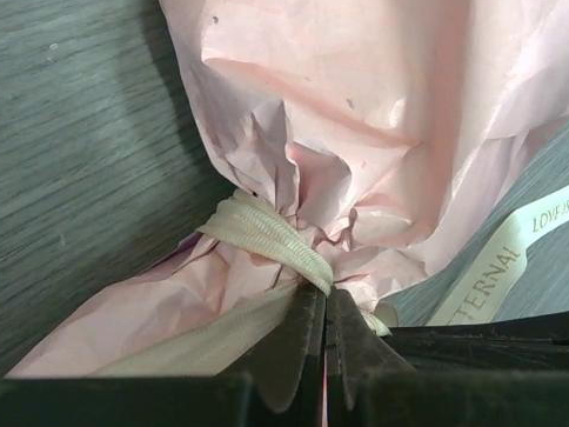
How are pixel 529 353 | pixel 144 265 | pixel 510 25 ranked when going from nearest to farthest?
pixel 510 25, pixel 529 353, pixel 144 265

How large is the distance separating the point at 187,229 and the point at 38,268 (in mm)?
43

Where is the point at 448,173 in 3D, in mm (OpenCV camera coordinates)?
(41, -10, 123)

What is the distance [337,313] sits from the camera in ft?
0.379

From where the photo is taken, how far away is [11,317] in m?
0.137

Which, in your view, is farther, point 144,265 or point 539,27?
point 144,265

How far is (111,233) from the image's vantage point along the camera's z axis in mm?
149

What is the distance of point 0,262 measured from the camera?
0.134 metres

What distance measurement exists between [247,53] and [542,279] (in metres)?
0.272

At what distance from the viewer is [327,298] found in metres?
0.133

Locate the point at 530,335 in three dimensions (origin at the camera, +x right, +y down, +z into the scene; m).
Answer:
(0.073, 0.036, 0.142)

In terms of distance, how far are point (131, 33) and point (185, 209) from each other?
2.05 inches

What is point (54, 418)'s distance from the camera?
0.033m

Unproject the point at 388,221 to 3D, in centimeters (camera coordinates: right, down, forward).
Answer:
(2.7, 0.2, 13.0)

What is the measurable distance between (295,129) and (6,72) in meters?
0.071

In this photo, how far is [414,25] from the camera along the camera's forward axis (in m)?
0.125

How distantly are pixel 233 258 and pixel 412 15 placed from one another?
78mm

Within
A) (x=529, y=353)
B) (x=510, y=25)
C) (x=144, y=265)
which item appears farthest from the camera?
(x=144, y=265)

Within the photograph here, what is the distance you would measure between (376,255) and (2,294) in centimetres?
9.7

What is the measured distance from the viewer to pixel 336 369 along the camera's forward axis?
0.280 feet

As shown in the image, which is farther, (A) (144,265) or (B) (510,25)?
(A) (144,265)

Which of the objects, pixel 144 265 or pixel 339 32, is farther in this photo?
pixel 144 265

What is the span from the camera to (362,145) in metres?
0.125
